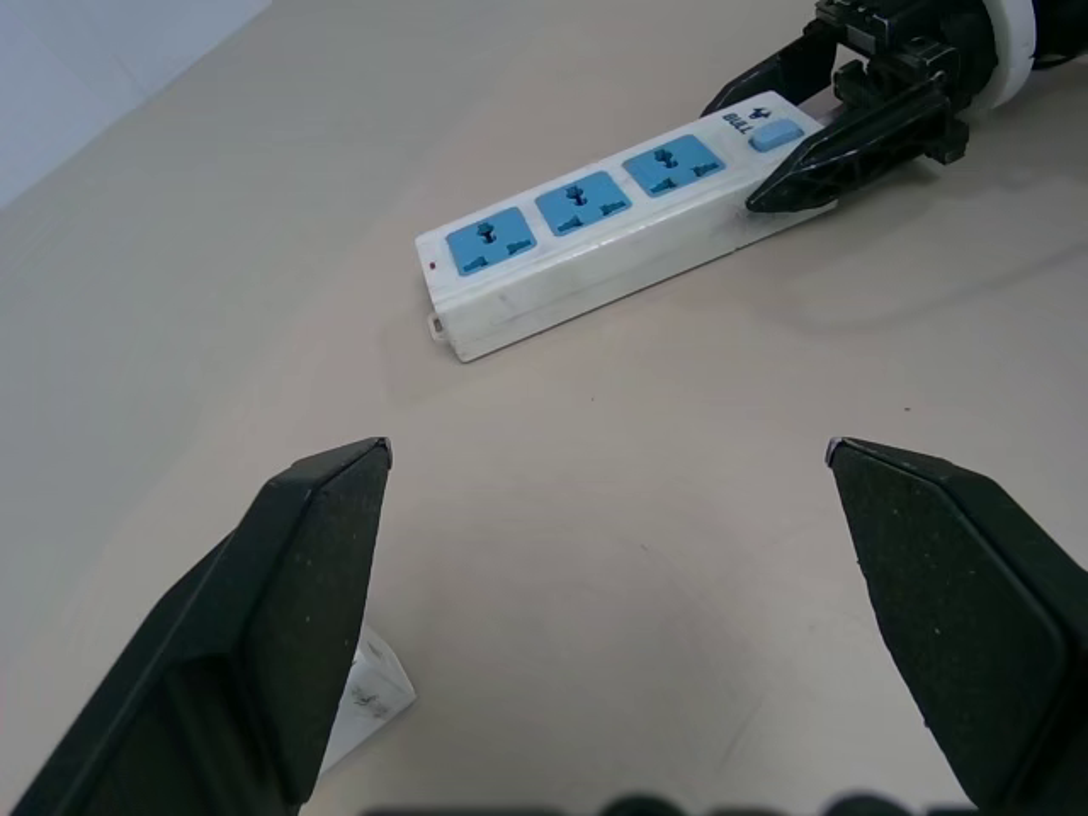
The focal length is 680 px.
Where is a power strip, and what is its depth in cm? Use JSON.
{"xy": [655, 211], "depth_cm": 27.5}
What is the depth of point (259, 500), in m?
0.075
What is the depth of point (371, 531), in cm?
9.6
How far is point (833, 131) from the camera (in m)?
0.253
